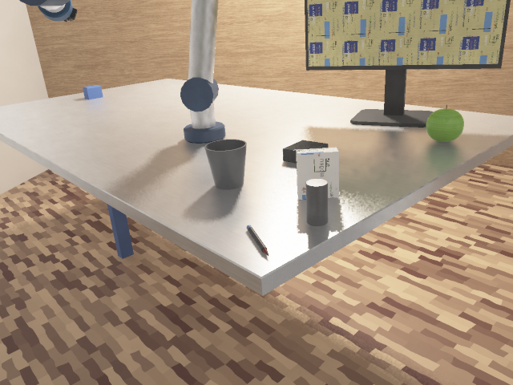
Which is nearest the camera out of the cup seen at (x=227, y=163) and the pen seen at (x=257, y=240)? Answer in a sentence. Measured from the camera, the closer of the cup seen at (x=227, y=163) and the pen seen at (x=257, y=240) is the pen.
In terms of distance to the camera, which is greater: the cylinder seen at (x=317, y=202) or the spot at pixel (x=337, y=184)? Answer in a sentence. Ranking the cylinder seen at (x=317, y=202) and the spot at pixel (x=337, y=184) by depth, the farther comes out as the spot at pixel (x=337, y=184).
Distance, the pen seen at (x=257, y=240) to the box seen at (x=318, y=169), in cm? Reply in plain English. Straight-line distance, the pen seen at (x=257, y=240) to the box seen at (x=318, y=169): 19.7 cm.
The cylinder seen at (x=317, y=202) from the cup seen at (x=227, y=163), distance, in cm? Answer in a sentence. The 3D distance between the cylinder seen at (x=317, y=202) and the cup seen at (x=227, y=163) comes to 22.7 cm.
